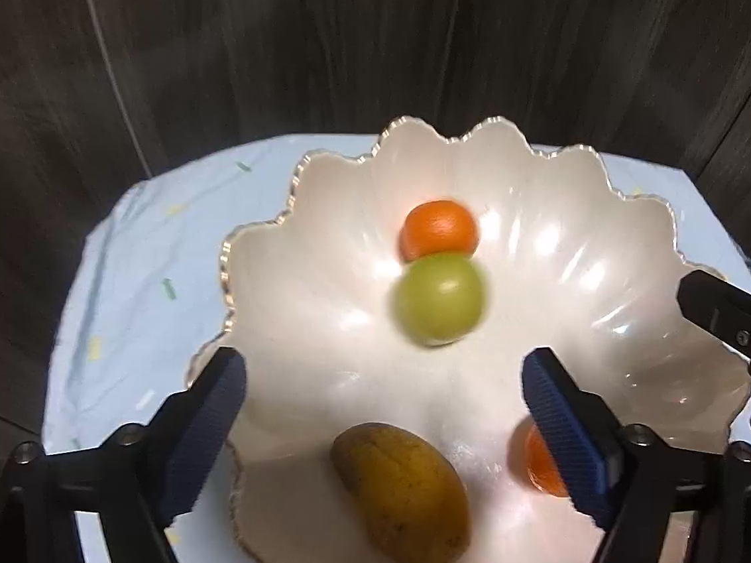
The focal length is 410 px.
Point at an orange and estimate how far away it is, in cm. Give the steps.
Pixel: (441, 225)
Edge pixels: (401, 233), (476, 225)
Span in pixels = √((476 - 401)² + (233 - 225)²) = 75 px
Real span ≈ 4.3 cm
Distance = focal length · real span / span in pixels = 410 · 4.3 / 75 = 23.5 cm
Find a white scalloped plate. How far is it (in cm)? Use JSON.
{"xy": [581, 263], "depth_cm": 24.8}
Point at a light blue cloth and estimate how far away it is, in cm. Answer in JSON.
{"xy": [143, 306], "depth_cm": 21.7}
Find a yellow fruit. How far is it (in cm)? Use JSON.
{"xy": [408, 494], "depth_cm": 13.8}
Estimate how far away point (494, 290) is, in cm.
24.4
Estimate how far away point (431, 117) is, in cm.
64.7
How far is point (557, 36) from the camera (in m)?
0.412
